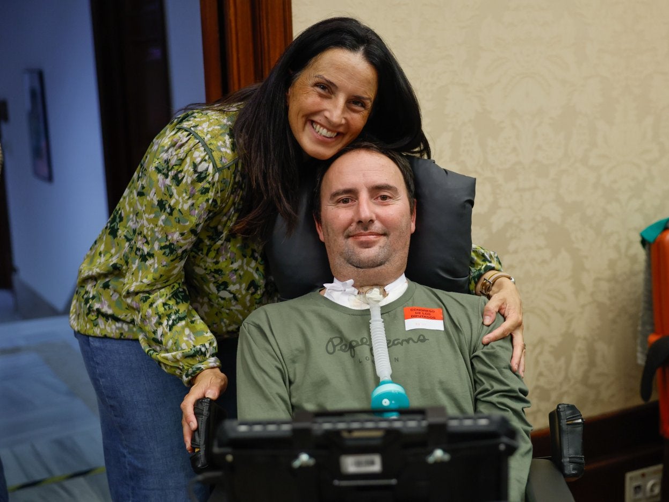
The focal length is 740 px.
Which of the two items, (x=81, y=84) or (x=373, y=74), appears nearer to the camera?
(x=373, y=74)

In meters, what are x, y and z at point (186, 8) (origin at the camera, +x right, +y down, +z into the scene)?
(-0.54, -0.88, 2.70)

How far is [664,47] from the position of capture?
102 inches

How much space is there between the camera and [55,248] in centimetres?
531

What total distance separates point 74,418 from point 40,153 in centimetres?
267

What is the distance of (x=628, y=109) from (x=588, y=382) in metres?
0.98

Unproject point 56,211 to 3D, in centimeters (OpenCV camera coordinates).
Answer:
(-196, -28, 526)

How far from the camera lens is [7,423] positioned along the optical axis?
333cm

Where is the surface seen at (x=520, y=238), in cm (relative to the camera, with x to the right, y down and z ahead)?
(63, -4, 247)

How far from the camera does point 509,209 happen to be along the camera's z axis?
8.00ft

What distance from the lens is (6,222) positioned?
18.0 feet

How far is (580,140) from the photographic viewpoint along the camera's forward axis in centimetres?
250

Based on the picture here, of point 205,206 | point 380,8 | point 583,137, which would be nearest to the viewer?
point 205,206

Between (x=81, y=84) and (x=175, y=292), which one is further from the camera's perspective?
(x=81, y=84)

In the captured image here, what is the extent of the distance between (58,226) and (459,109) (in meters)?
3.75

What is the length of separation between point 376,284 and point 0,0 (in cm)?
491

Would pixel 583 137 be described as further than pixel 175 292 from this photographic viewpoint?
Yes

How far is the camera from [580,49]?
2448 millimetres

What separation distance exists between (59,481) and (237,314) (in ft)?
4.99

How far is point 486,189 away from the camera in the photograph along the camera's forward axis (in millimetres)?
2397

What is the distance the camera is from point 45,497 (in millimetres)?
2672

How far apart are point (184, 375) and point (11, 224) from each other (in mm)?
4950

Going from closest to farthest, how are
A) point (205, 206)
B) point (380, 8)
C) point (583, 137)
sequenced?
point (205, 206) → point (380, 8) → point (583, 137)
